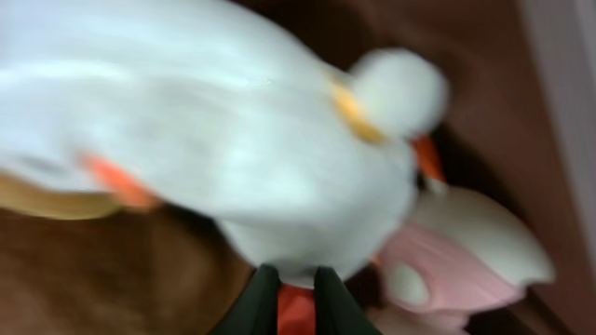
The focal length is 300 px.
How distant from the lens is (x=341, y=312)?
0.062 m

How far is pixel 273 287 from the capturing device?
77 mm

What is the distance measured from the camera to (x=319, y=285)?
0.076m

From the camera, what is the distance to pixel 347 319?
0.060m

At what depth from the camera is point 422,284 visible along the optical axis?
0.110m

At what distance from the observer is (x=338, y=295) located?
69 millimetres
